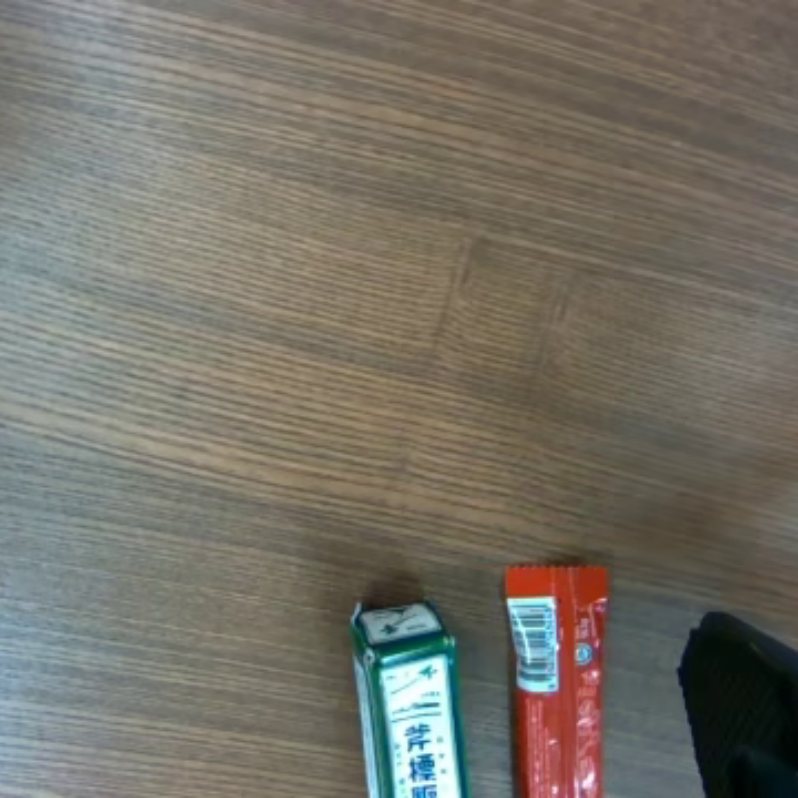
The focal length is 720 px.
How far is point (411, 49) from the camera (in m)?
0.228
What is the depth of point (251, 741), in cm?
24.9
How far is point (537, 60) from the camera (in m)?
0.233
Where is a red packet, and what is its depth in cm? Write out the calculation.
Pixel: (555, 590)
Endpoints: (517, 681), (601, 681)
Apparent size = 601 - 517 = 84 px
Real size ≈ 3.0 cm
Distance = focal length · real size / apparent size = 720 · 3.0 / 84 = 25.7 cm
